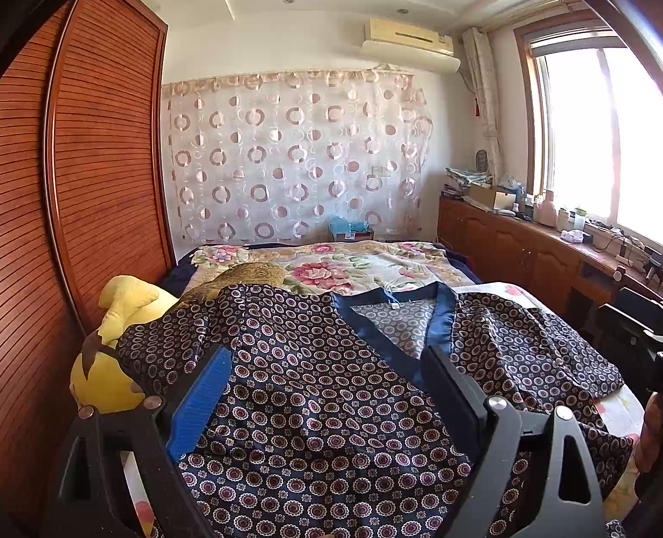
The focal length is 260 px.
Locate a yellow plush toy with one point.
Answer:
(116, 333)

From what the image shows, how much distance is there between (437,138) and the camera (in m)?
2.049

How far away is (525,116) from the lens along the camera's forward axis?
4.592ft

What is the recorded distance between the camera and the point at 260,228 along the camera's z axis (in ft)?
7.058

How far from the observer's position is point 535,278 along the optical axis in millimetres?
1238

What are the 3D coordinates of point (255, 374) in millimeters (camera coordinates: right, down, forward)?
(-80, 111, 256)

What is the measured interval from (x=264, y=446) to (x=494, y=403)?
215mm

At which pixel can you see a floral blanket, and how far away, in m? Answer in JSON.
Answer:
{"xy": [352, 265], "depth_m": 1.327}

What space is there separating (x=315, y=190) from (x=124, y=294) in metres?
1.829

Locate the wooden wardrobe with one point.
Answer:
[95,161]

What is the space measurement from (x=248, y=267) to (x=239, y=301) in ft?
0.489

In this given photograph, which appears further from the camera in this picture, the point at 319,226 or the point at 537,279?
the point at 319,226

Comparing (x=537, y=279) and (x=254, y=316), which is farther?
(x=537, y=279)

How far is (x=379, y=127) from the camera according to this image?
6.442 feet

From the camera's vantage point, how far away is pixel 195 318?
0.329 meters

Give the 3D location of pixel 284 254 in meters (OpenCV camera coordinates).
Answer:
(-0.261, -0.081, 1.451)

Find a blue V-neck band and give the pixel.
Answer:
[438, 329]

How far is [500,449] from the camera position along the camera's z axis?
46 mm

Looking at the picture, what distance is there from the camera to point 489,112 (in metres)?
1.658

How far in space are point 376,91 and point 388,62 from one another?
1.150 ft

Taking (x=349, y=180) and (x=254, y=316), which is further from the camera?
(x=349, y=180)
